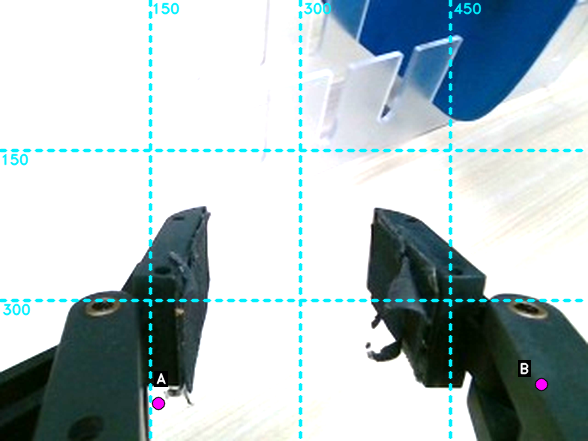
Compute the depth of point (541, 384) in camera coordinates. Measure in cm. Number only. 5.5
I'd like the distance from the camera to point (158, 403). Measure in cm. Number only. 14.2
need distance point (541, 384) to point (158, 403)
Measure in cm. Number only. 12.7
